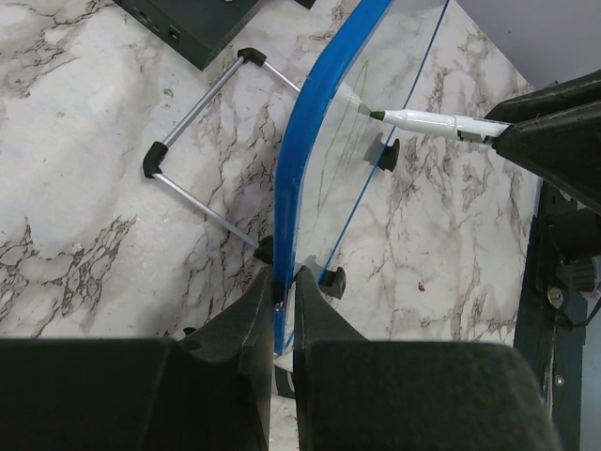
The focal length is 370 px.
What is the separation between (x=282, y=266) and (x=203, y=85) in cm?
22.4

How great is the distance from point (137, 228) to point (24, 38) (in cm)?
14.4

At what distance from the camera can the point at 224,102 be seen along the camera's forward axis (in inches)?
11.66

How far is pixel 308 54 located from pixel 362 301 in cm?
24.1

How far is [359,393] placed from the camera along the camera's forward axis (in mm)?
30

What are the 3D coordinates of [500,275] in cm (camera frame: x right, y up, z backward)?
(22.2, -5.2, -41.4)

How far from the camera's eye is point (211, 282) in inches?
9.94

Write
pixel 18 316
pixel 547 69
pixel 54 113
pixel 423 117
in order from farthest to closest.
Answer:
pixel 547 69
pixel 54 113
pixel 18 316
pixel 423 117

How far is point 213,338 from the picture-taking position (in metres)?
0.078

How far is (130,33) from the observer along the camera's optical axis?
10.75 inches

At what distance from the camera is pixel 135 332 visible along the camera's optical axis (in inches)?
8.71

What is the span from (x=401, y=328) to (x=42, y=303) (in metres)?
0.265

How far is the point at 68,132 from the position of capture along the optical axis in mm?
233

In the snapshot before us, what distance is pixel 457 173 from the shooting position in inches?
16.83

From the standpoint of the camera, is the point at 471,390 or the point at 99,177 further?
the point at 99,177

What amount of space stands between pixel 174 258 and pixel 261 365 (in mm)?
183

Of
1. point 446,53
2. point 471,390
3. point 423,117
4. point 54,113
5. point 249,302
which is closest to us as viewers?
point 471,390

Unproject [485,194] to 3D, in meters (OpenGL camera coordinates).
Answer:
(0.220, 0.042, -0.443)

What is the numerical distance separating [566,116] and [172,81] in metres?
0.255

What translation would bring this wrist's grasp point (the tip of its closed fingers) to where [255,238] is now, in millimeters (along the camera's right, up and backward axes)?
(-29, 13, -128)

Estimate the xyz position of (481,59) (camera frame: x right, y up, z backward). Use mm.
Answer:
(260, 249, -532)

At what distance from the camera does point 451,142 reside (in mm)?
439

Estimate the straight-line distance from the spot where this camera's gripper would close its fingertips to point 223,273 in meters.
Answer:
0.120

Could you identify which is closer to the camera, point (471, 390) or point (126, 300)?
point (471, 390)

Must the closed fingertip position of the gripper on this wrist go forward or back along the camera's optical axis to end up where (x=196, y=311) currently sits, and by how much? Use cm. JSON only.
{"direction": "forward", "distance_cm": 9.3}

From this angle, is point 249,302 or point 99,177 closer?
point 249,302

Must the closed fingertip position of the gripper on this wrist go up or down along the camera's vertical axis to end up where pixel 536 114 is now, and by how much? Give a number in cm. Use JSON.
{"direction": "up", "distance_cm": 6.8}
